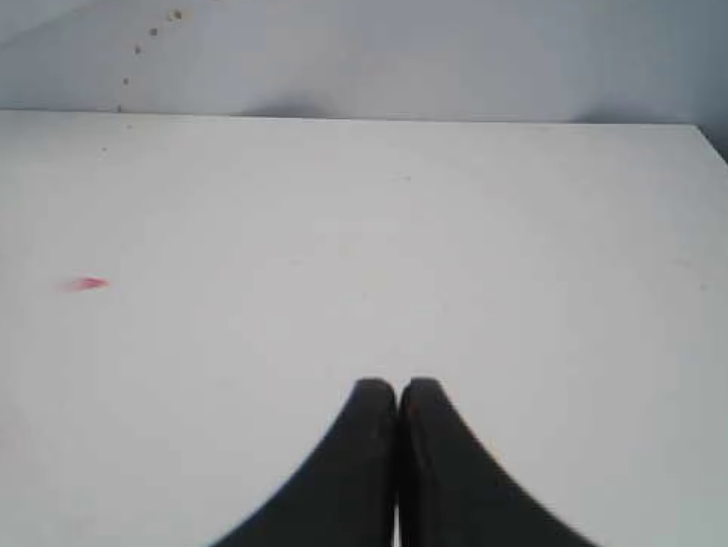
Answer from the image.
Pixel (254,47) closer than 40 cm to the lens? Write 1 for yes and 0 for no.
0
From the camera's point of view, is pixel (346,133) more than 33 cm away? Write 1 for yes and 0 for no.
1
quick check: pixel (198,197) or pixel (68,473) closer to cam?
pixel (68,473)
